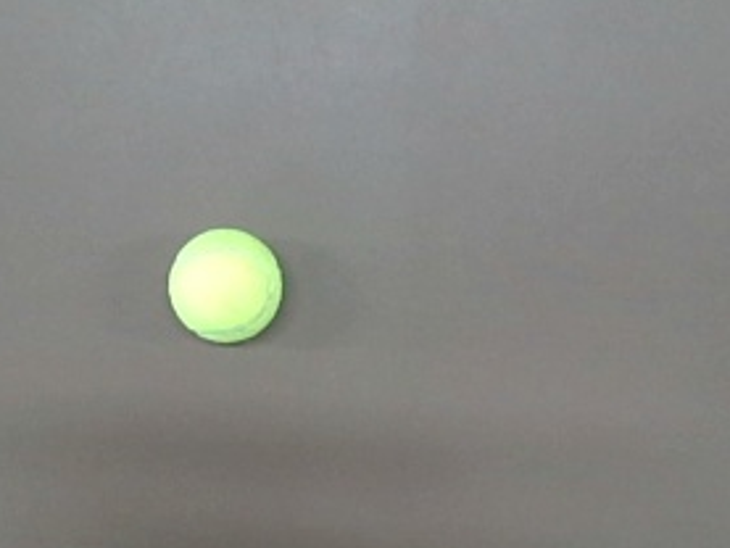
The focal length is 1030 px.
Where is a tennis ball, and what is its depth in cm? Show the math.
Pixel: (222, 283)
Edges: (225, 230), (225, 343)
Size in pixels = 343 - 230 = 113 px
Physical size ~ 6.5 cm
Depth = focal length * physical size / size in pixels = 1030 * 6.5 / 113 = 59.2 cm
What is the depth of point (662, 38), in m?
0.608
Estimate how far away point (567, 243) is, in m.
0.622
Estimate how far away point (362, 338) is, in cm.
63.0
